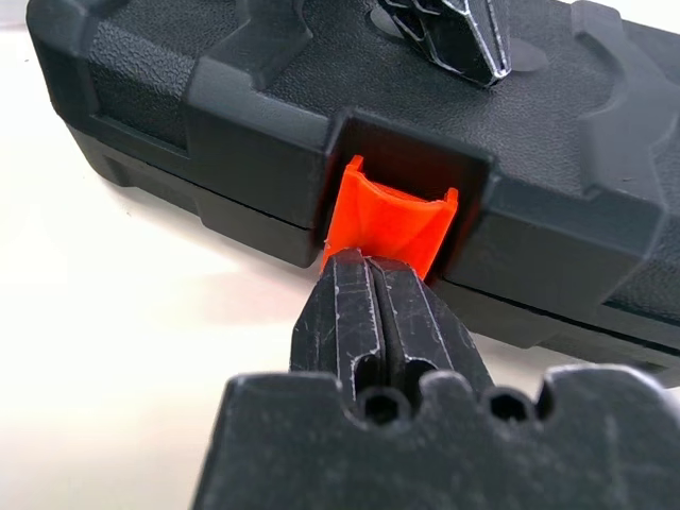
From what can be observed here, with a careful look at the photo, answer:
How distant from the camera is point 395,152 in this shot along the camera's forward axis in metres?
0.095

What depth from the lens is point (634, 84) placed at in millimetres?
126

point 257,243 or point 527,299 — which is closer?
point 527,299

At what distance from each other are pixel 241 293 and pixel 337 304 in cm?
7.0

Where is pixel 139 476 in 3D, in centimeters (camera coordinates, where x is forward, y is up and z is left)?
(10.1, -5.6, 4.8)

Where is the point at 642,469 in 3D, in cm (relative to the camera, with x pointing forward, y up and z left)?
(3.3, -1.8, -2.5)

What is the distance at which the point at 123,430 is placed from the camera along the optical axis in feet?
0.350

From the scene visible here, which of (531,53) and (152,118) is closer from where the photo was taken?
(152,118)

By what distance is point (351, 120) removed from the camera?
0.306 feet

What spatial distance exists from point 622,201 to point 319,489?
0.297 feet

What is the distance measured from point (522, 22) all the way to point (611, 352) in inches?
4.46

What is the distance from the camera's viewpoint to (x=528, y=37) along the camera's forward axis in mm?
139

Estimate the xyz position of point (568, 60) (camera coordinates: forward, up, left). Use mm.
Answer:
(134, 61, -75)

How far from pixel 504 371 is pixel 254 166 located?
0.313ft

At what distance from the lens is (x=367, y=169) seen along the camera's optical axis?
0.329 ft

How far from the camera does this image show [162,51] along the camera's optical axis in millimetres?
100

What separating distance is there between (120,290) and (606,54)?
0.573 feet

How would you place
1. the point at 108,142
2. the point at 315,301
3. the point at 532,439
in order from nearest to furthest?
the point at 532,439 → the point at 315,301 → the point at 108,142

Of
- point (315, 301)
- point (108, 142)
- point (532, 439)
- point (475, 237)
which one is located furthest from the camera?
point (108, 142)

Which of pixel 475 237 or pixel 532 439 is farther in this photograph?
pixel 475 237

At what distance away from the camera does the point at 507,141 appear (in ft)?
0.325

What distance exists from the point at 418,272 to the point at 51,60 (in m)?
0.106

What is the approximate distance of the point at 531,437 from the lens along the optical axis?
3.8cm
